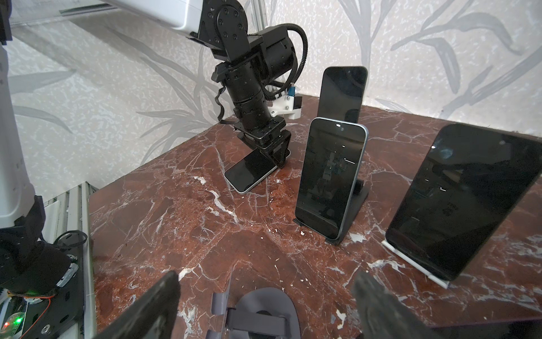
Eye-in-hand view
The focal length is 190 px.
**Give the propped phones's coordinates in the camera frame, in cm, with axes x right, y down, z forward.**
(8.6, 0.7, 24.5)

